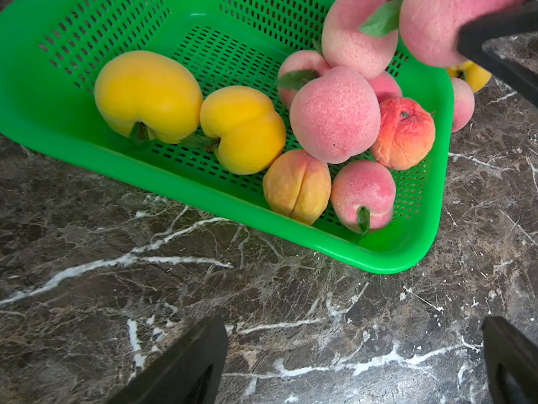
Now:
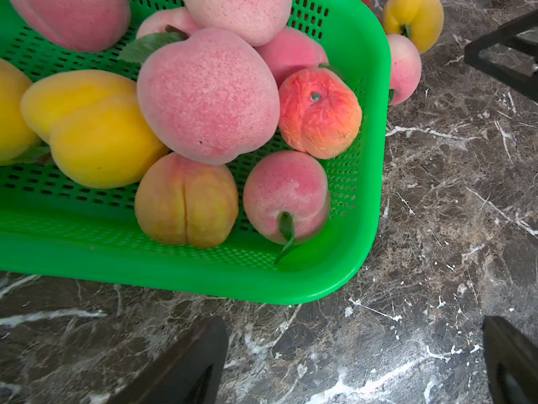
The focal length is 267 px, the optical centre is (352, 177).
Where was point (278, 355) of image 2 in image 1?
[349, 320]
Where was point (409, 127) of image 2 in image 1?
[456, 153]
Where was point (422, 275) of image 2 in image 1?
[461, 277]
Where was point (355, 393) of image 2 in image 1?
[404, 362]
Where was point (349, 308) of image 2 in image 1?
[403, 294]
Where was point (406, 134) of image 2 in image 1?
[453, 159]
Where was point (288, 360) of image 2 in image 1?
[356, 326]
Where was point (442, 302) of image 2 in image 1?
[476, 303]
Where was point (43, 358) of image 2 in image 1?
[192, 291]
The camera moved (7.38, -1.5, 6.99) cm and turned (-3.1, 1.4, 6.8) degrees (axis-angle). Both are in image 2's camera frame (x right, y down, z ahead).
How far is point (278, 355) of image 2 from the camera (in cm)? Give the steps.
Same point in image 1: (349, 320)
Lens distortion: small, but non-square pixels can throw off triangulation
Depth: about 24.2 cm
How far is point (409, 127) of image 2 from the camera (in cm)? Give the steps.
Same point in image 1: (456, 153)
Lens distortion: small
With the camera's turn undone = (456, 153) rotated by (3.1, -1.4, -6.8) degrees = (445, 127)
Shift in x = 445 - 409 = 36 px
Pixels from centre = 445 - 352 = 93 px
Depth = (focal length * move right - pixels from centre * move ahead) / shift = (267 * 7.38 - 93 * 6.99) / 36 = (1970.46 - 650.07) / 36 = 1320.39 / 36 = 36.7 cm
